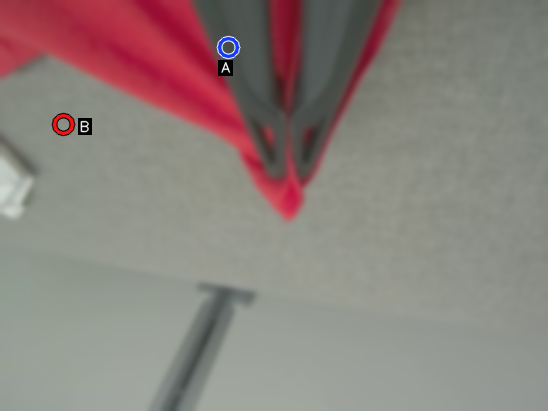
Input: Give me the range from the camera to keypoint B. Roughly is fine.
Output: 19 cm
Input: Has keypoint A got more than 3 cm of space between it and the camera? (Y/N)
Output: Y
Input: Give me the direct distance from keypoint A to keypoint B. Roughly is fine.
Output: 18 cm
